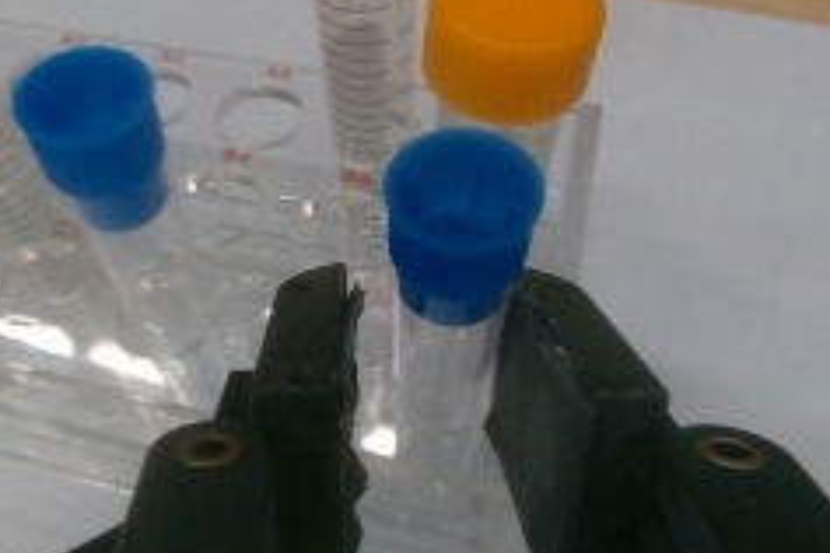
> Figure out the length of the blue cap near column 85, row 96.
0.9 inches.
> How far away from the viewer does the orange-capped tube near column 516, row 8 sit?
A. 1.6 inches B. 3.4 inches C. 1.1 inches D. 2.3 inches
B
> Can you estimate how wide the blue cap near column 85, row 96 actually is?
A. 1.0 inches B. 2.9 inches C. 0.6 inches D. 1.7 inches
C
